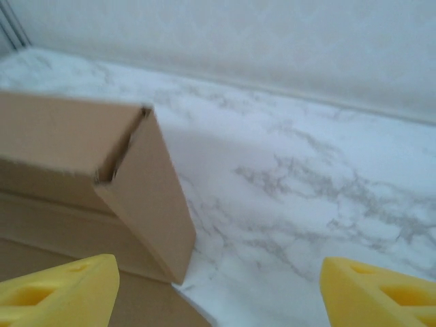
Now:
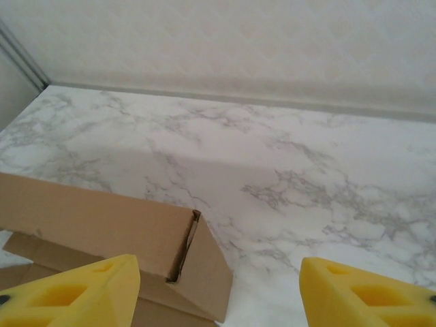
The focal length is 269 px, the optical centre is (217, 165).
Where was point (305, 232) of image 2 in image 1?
[306, 225]
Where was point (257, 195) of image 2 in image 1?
[252, 179]
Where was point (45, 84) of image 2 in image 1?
[25, 45]
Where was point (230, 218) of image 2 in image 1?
[217, 200]
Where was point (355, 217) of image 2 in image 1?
[365, 214]
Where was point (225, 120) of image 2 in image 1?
[222, 101]
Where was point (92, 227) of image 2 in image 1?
[28, 134]
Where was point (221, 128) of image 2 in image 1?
[217, 108]
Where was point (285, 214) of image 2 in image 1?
[283, 203]
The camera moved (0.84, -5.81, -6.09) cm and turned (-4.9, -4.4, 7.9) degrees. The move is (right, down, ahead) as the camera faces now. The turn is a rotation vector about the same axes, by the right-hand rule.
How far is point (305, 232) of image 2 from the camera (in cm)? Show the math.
Same point in image 1: (306, 225)
Lens distortion: small
Without the rotation = (306, 225) rotated by (4.9, 4.4, -7.9) degrees = (334, 188)
Disparity in y = 188 − 232 = -44 px
Pixels from centre = 188 − 165 = 23 px
Depth = (focal length × move down − pixels from centre × move ahead) / disparity = (269 × (-5.81) − 23 × (-6.09)) / (-44) = (-1562.89 − (-140.07)) / (-44) = -1422.82 / (-44) = 32.3 cm
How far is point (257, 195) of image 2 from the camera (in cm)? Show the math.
Same point in image 1: (252, 179)
Lens distortion: small
Without the rotation = (252, 179) rotated by (4.9, 4.4, -7.9) degrees = (273, 150)
Disparity in y = 150 − 195 = -45 px
Pixels from centre = 150 − 165 = -15 px
Depth = (focal length × move down − pixels from centre × move ahead) / disparity = (269 × (-5.81) − (-15) × (-6.09)) / (-45) = (-1562.89 − 91.35) / (-45) = -1654.24 / (-45) = 36.8 cm
